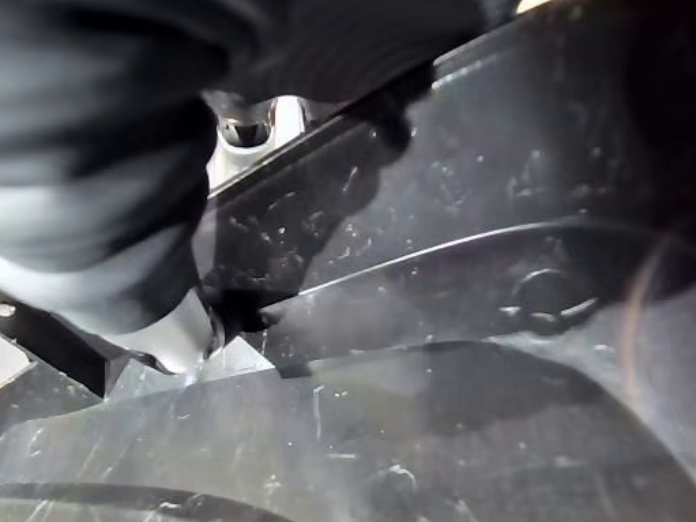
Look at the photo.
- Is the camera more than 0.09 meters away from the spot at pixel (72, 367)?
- Yes.
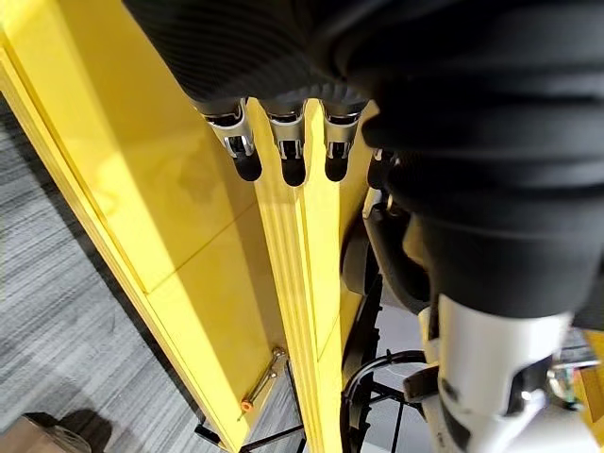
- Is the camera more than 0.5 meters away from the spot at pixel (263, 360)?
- Yes.
